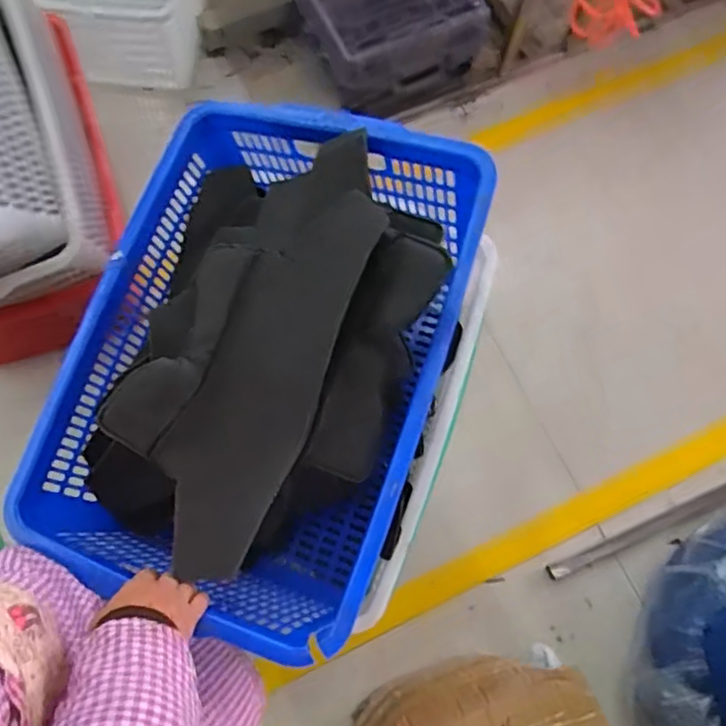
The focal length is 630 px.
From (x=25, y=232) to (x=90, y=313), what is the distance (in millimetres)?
188

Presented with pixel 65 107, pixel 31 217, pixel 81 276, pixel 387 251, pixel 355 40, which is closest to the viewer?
pixel 387 251

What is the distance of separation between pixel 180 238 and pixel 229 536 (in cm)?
41.9

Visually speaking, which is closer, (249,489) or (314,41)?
(249,489)

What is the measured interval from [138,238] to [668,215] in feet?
3.733

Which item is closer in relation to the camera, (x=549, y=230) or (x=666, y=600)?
(x=666, y=600)

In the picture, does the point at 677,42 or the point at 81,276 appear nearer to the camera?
the point at 81,276

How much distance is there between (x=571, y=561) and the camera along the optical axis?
1138 mm

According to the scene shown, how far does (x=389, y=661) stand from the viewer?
1071 millimetres

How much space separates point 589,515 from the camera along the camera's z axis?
117.6 cm

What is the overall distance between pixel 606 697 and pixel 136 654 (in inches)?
38.54

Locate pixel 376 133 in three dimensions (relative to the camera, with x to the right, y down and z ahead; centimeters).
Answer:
(1.5, -26.2, 75.1)

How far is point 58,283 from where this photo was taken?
38.64 inches

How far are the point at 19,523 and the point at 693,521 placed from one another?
1.134m

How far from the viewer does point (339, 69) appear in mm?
1364

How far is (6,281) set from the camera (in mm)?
894

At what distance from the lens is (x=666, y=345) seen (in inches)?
51.87

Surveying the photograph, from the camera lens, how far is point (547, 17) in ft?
4.820

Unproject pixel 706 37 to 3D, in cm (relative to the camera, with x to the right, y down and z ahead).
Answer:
(82.8, -77.7, 160.5)

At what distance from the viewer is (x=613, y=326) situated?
51.91 inches

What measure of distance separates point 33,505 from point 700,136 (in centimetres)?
154.3

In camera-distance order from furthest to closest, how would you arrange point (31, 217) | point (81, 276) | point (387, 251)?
1. point (81, 276)
2. point (31, 217)
3. point (387, 251)

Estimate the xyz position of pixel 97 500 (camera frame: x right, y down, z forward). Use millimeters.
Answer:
(-331, 172, 765)
